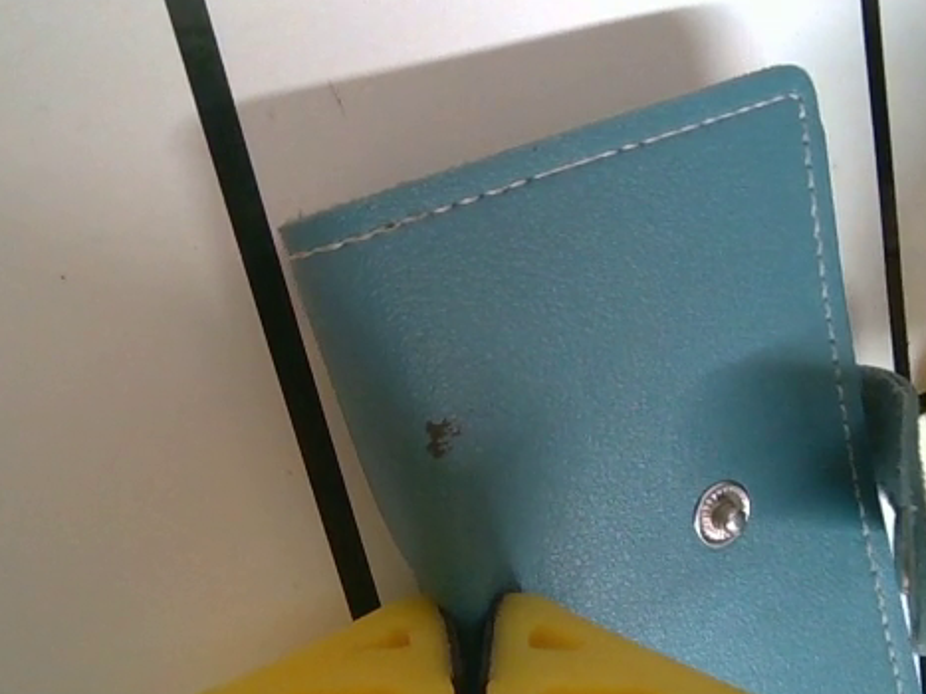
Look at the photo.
Question: Guess how far the metal snap at pixel <722, 514> is from the lens. (Unit: inches) No need to be exact.
Answer: 4

Question: In this picture, the metal snap at pixel <722, 514> is left of the gripper or right?
Answer: right

